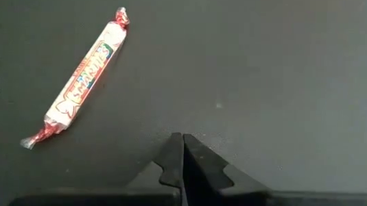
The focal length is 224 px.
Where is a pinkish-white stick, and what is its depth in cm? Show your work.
Location: (83, 74)
Edge pixels: (38, 142), (128, 20)
Size in pixels = √((128 − 38)² + (142 − 20)²) = 152 px
Actual size ≈ 8.5 cm
Distance from the camera = focal length × actual size ÷ size in pixels = 224 × 8.5 ÷ 152 = 12.5 cm
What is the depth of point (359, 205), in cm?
3.5
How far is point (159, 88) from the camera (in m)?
0.128
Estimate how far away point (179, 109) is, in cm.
12.5
